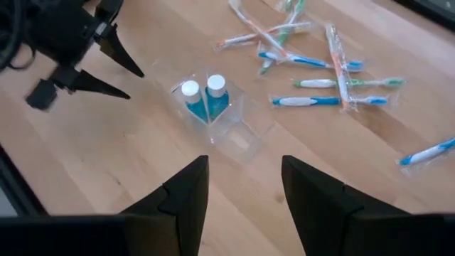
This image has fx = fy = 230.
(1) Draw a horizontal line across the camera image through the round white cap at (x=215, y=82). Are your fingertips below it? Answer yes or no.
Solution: yes
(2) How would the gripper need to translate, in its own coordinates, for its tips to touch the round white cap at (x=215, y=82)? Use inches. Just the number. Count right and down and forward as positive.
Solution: [-1.0, -0.2, 7.7]
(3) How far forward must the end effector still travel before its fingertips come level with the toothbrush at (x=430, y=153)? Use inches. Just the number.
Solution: 8.5
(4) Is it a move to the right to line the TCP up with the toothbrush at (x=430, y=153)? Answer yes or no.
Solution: yes
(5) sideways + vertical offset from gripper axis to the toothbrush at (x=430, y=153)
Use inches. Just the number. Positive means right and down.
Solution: [11.8, 4.1]
